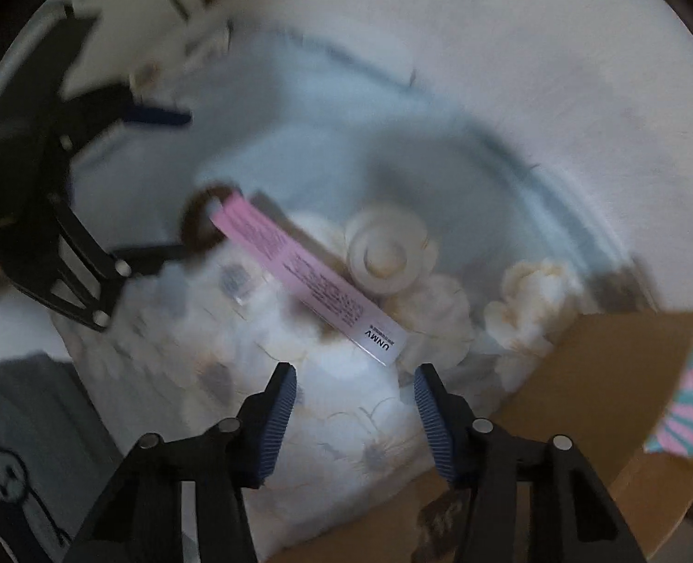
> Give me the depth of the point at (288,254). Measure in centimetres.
Around 15.8 centimetres.
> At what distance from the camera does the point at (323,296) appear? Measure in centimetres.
Roughly 15.4 centimetres.
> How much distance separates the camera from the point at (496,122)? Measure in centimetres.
14.2 centimetres, roughly.
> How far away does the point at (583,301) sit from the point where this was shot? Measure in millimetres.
Somewhere near 148 millimetres.
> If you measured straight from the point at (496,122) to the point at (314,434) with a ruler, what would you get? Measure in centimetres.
approx 22.9 centimetres
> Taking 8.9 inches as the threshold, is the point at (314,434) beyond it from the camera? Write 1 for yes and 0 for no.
0
